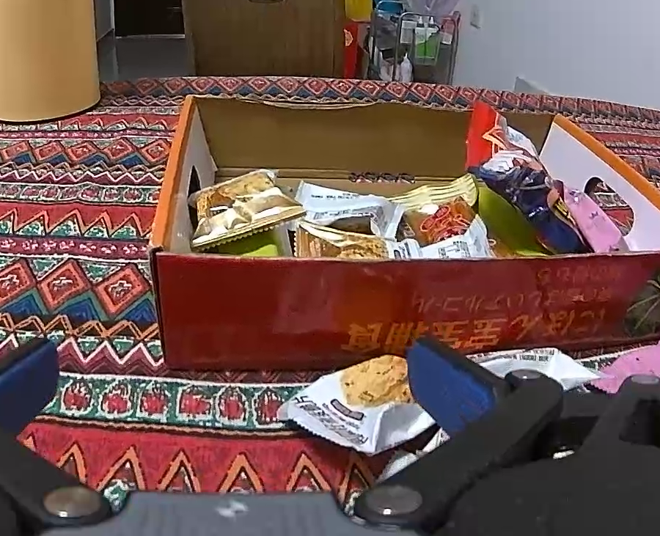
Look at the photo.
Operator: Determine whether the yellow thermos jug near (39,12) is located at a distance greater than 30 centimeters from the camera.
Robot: Yes
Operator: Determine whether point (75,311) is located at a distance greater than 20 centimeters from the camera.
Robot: Yes
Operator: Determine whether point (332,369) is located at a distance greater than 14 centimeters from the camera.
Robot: Yes
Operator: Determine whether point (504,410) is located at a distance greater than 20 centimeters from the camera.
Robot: No
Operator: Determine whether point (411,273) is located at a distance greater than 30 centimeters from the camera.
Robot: No
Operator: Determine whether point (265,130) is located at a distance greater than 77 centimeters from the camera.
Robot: No
